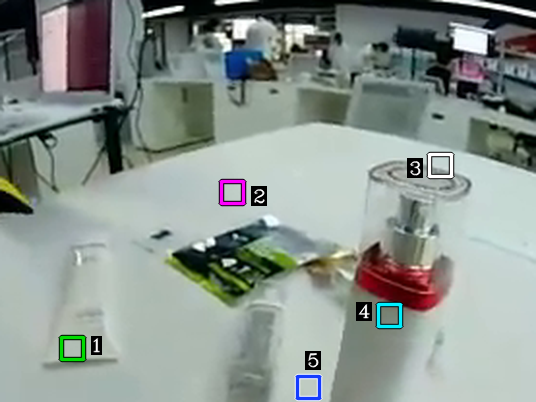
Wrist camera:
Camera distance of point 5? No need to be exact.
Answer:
26 cm
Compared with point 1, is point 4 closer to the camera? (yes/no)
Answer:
Yes
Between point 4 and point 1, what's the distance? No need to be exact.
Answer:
24 cm
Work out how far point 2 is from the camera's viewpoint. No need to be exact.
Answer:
63 cm
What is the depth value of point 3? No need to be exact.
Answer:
88 cm
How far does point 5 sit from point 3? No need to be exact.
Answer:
75 cm
